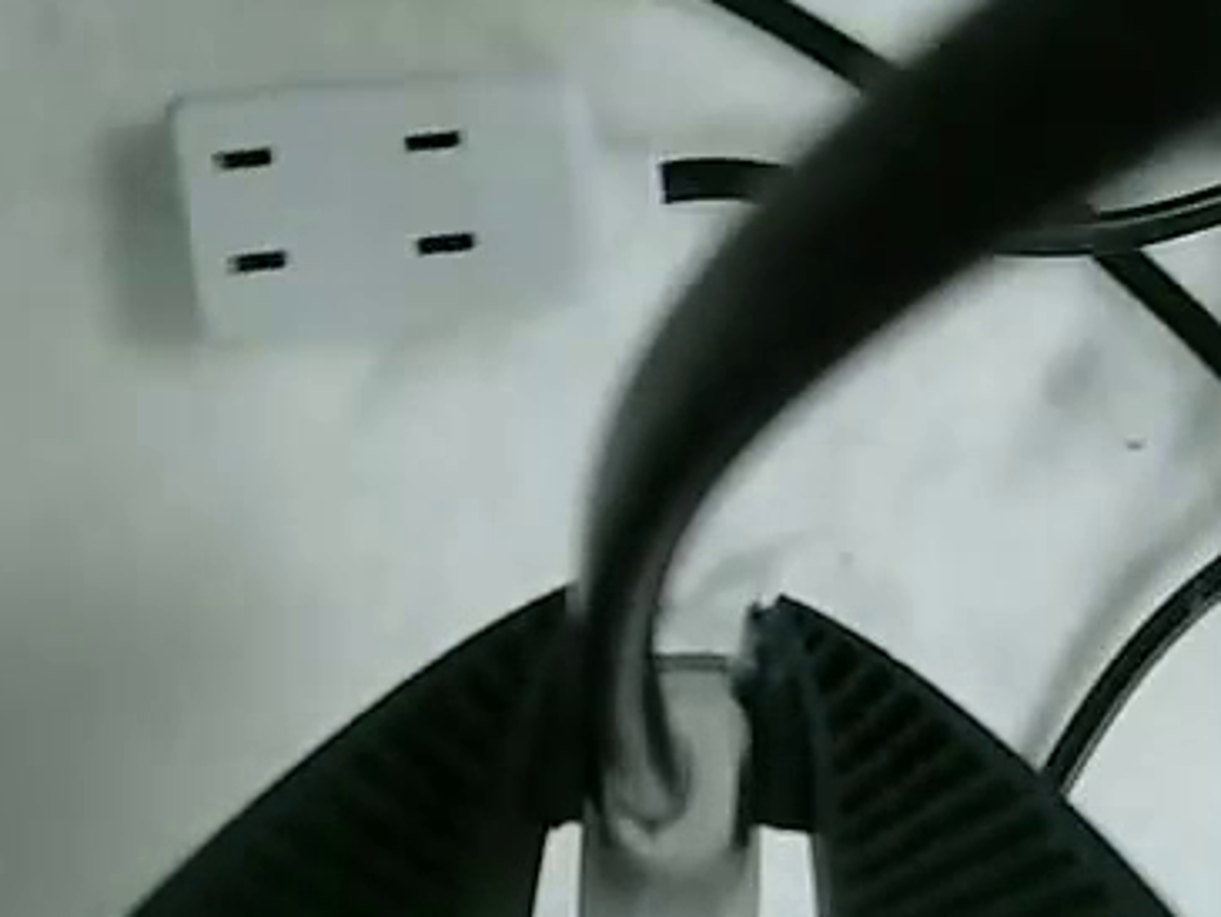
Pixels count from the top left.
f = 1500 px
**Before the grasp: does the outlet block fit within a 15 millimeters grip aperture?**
no

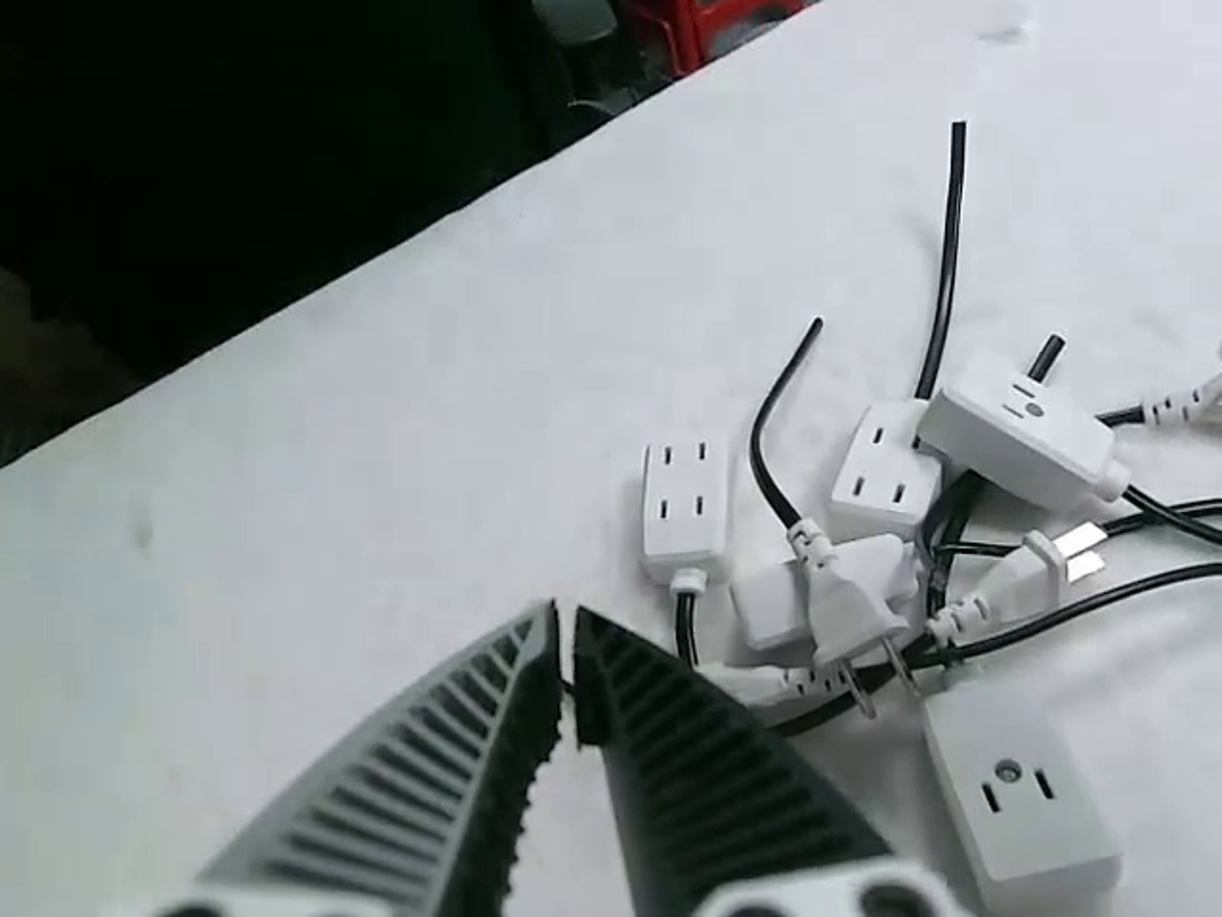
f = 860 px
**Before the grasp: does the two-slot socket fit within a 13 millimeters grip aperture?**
no

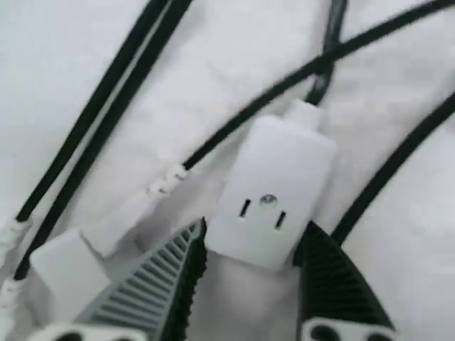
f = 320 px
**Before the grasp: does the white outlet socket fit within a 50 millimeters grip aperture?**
yes

